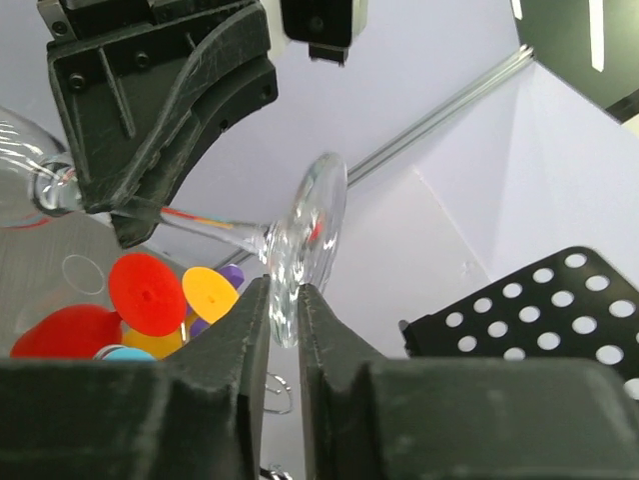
* **the spot at pixel (350, 123)-the spot at pixel (109, 74) closer to camera:** the spot at pixel (109, 74)
* **the spot at pixel (435, 422) to the spot at pixel (253, 382) straight line:** 6 cm
* **nearest to cam (the spot at pixel (435, 422)|the spot at pixel (38, 207)):** the spot at pixel (435, 422)
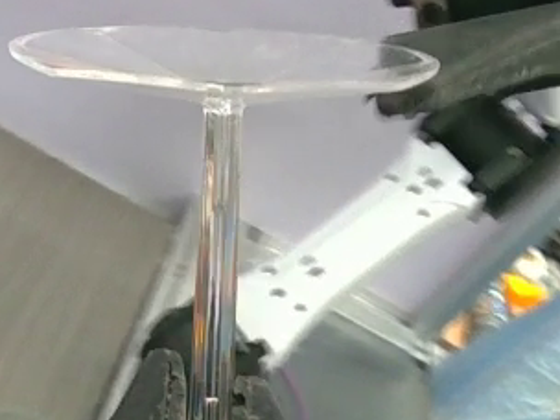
* **the spot at pixel (170, 19)-the spot at pixel (323, 279) closer to camera:** the spot at pixel (323, 279)
* **the spot at pixel (428, 332) to the spot at pixel (170, 19) straight line:** 43 cm
